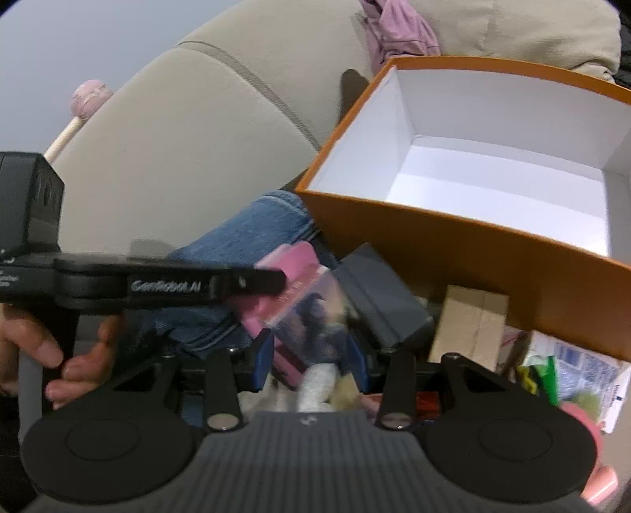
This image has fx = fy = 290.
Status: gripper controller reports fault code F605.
Q1. what is distance of the spot @ (295, 257) to the camera
[inches] Answer in JSON.
A1. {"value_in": 8.3}

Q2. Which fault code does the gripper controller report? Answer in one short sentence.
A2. The gripper controller reports fault code F605.

Q3. Which is the more distant of the dark grey box @ (378, 292) and the orange box @ (473, 245)? Answer in JSON.
A3. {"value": "dark grey box"}

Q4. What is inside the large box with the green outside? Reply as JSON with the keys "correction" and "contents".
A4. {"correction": "The large box is orange-brown outside, not green.", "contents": "Nothing can be seen inside it; its white interior looks empty."}

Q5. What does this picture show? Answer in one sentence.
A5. An open black gripper faces a pile of assorted small items beside an empty orange-brown box with a white interior, with a hand holding a second black device on the left and a beige padded seat behind.

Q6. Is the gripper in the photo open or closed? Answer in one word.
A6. Open

